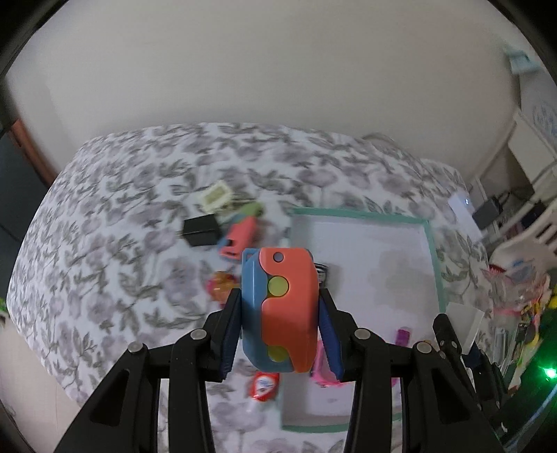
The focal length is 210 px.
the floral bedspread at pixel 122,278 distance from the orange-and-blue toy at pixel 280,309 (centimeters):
31.4
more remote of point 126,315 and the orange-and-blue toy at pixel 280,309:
point 126,315
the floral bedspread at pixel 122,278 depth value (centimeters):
28.0
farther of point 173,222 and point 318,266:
point 173,222
